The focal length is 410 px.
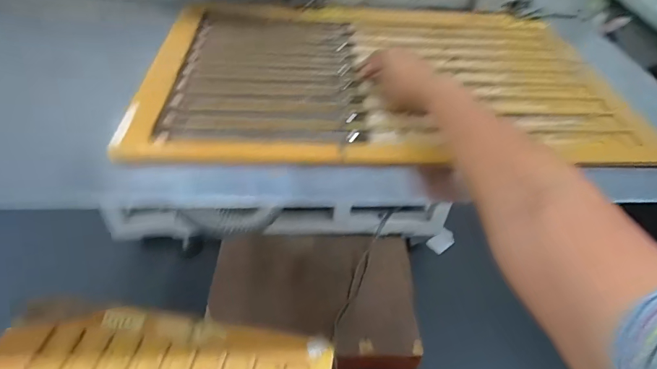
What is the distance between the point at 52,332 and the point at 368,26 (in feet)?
2.326

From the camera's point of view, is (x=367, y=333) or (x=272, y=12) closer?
(x=272, y=12)

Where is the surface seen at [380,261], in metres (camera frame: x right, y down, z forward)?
(0.159, 0.233, 1.233)

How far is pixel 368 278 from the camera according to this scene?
1.196 metres

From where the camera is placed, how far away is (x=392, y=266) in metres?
1.231

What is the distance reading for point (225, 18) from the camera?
0.715m

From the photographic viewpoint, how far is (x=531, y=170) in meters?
0.321

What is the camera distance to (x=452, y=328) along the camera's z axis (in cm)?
133.0

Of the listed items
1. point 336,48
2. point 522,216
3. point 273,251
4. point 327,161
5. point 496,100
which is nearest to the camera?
point 522,216

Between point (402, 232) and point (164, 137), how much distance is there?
105.3cm

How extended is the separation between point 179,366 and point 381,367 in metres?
0.645

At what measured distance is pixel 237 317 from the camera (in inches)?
43.27

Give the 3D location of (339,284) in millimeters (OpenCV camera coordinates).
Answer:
(33, 293, 1188)

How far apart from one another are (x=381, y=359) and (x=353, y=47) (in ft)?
2.565

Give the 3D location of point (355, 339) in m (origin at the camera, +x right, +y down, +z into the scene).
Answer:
(0.074, 0.413, 1.080)

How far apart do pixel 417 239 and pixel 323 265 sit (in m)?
0.377

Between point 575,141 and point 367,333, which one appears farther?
point 367,333

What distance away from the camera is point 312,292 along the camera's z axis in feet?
3.890

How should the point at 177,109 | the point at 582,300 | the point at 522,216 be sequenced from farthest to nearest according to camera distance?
the point at 177,109 → the point at 522,216 → the point at 582,300

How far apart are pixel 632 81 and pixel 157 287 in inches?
55.03

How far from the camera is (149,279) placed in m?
1.361

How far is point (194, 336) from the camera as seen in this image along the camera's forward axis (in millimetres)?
574

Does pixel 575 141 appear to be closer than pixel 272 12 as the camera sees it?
Yes
